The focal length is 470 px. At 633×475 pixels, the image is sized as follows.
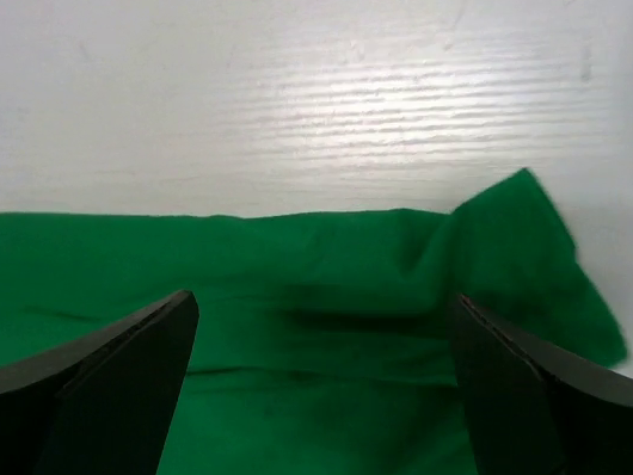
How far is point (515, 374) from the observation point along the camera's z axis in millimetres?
91

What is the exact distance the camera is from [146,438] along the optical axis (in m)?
0.11

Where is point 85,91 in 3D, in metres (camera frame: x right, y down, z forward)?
(-0.110, -0.069, 0.229)

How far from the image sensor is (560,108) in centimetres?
17.3

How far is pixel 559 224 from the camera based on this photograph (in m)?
0.17

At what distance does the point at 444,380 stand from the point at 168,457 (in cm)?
15.0

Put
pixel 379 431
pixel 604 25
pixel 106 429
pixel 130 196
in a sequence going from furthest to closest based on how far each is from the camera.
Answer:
1. pixel 130 196
2. pixel 379 431
3. pixel 604 25
4. pixel 106 429

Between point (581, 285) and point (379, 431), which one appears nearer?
point (581, 285)

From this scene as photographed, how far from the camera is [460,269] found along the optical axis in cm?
18.5

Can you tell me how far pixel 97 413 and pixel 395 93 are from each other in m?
0.15

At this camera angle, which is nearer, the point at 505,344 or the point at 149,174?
the point at 505,344

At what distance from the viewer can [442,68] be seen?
0.601 ft

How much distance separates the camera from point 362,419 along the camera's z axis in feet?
0.68

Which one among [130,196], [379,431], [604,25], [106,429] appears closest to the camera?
[106,429]

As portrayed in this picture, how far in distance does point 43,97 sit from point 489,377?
0.24 metres

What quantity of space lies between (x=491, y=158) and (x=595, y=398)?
131 mm

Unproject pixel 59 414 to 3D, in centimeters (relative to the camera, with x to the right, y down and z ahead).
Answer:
(-4.3, 3.0, 7.9)

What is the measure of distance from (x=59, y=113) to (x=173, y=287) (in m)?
0.10

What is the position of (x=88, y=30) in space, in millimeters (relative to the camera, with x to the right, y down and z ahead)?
(-105, -96, 224)

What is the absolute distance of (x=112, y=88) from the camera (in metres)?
0.22

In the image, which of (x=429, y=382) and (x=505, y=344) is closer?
(x=505, y=344)

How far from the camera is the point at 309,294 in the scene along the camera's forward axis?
20.6 centimetres

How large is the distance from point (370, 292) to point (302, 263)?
33mm
